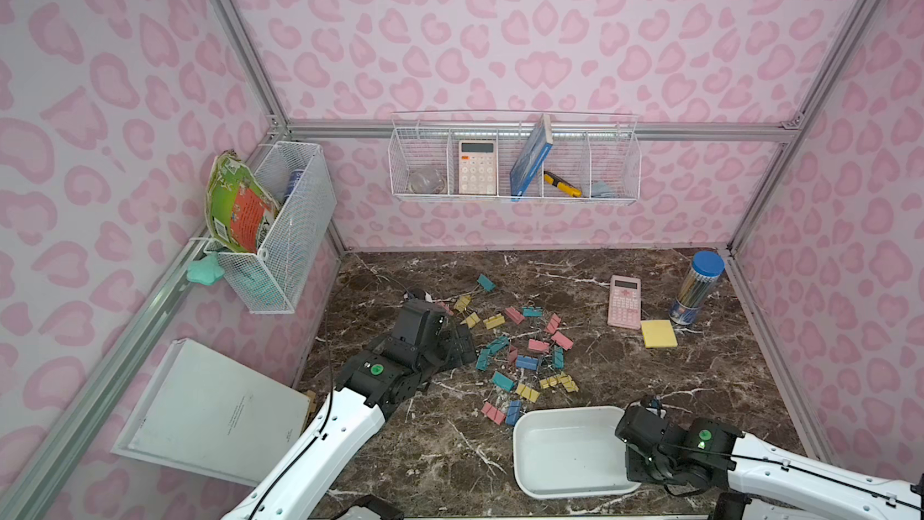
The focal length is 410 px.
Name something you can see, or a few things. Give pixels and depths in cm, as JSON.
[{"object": "yellow binder clip cluster", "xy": [565, 380], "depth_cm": 91.5}, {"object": "pencil jar blue lid", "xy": [707, 267], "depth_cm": 91.2}, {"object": "pink calculator", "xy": [624, 303], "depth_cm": 108.1}, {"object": "yellow sticky note pad", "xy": [656, 334], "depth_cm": 103.6}]
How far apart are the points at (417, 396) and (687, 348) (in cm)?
65.3
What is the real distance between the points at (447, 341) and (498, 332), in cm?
37.1
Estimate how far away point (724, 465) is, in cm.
52.9
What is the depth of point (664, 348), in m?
1.009
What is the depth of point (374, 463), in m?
0.847
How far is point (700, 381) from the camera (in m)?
0.959
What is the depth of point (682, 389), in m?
0.948
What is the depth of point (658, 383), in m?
0.958
